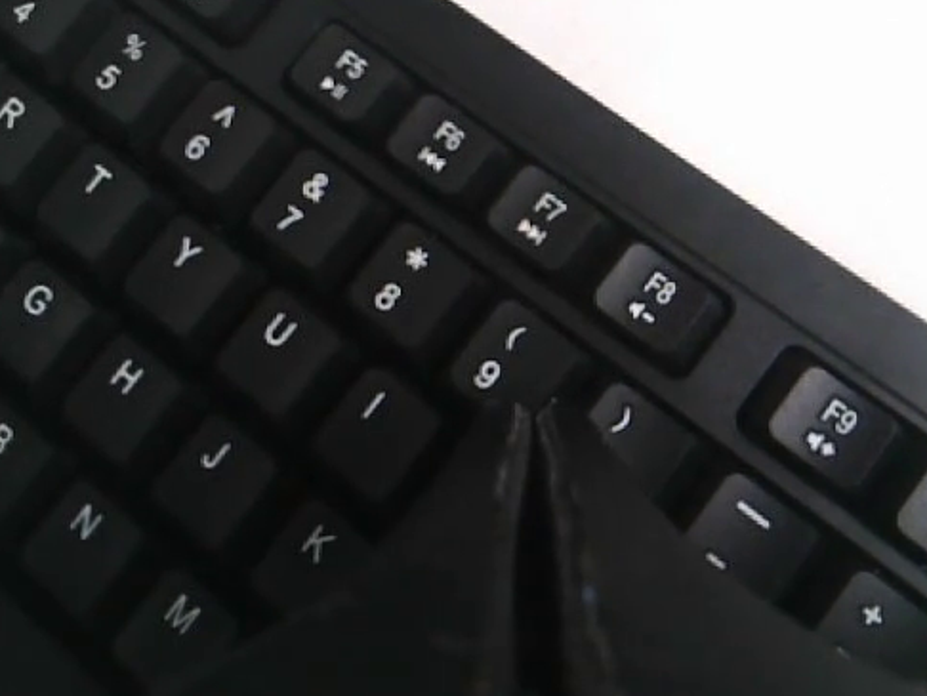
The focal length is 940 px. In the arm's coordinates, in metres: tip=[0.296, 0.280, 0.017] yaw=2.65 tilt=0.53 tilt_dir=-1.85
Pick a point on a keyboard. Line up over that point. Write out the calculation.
Keyboard: at (256, 218)
Where the gripper would land: (536, 516)
Gap right in the image ≈ -0.041 m
Gap up in the image ≈ 0.041 m
Image right, in the arm's axes = (cos(yaw), sin(yaw)) = (cos(2.65), sin(2.65)) = (-0.882, 0.472)
Image up, in the arm's axes = (-sin(yaw), cos(yaw)) = (-0.472, -0.882)
Move = gap right × image right + gap up × image up = -0.041 × (-0.882, 0.472) + 0.041 × (-0.472, -0.882) = (0.017, -0.056) m
Goal = tip + move = (0.296, 0.280) + (0.017, -0.056) = (0.313, 0.224) m
Distance to move = √(0.017² + (-0.056)²) = 0.059 m
Lined up before the move (within 0.02 m)? 0.059 ≥ 0.02, so no
